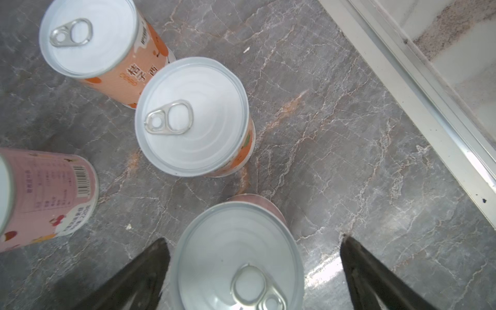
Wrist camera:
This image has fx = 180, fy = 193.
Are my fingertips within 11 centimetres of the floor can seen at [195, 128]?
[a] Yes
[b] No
a
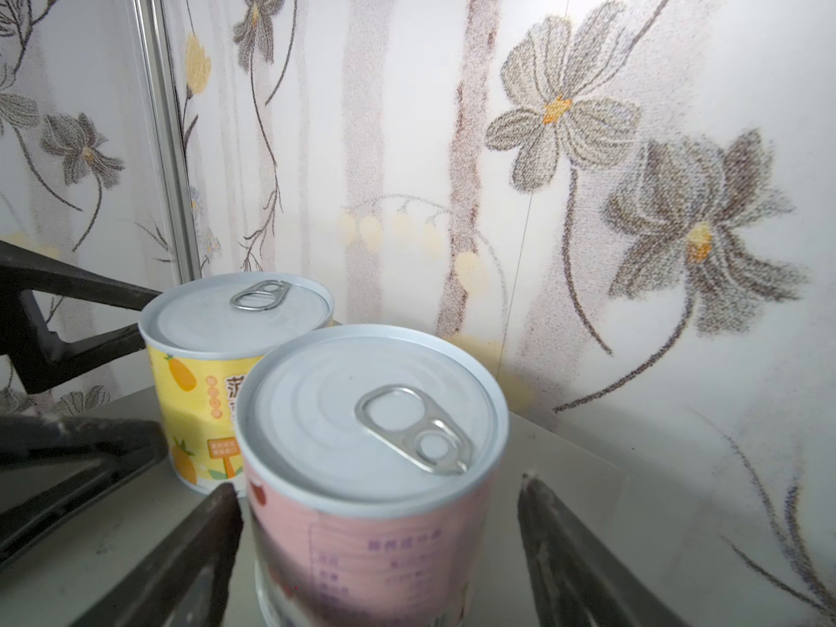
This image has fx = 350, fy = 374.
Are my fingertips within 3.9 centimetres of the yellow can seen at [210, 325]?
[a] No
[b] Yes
a
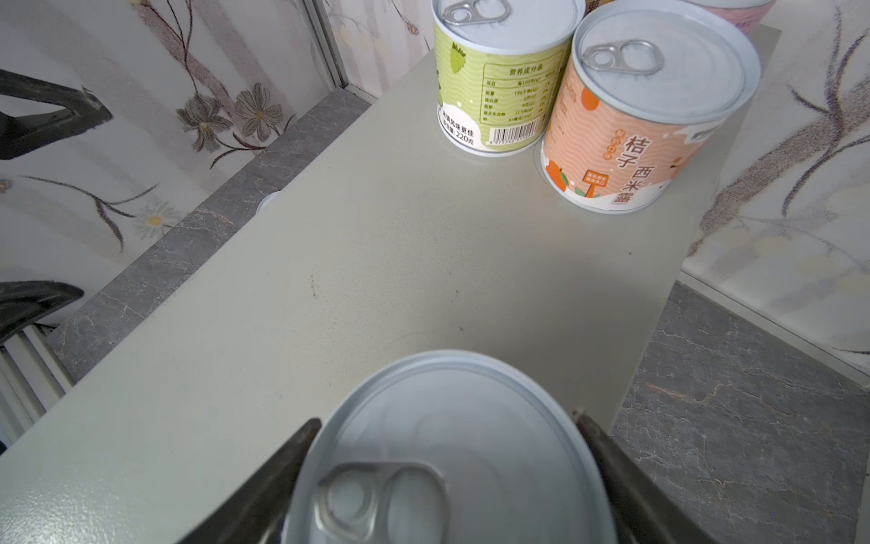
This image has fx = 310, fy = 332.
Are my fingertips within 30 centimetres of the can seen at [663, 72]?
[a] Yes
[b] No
a
